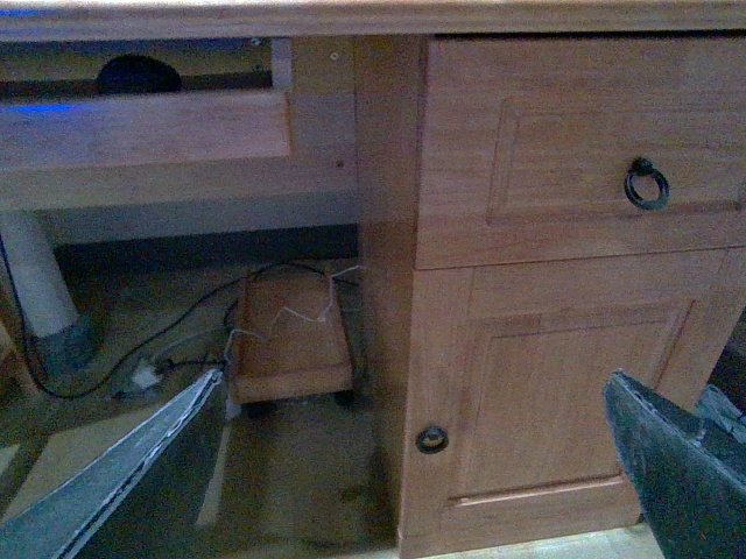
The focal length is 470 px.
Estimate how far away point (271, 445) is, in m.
0.899
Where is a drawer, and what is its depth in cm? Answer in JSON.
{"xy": [537, 125], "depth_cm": 37.5}
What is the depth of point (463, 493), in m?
0.643
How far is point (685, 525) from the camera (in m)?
0.078
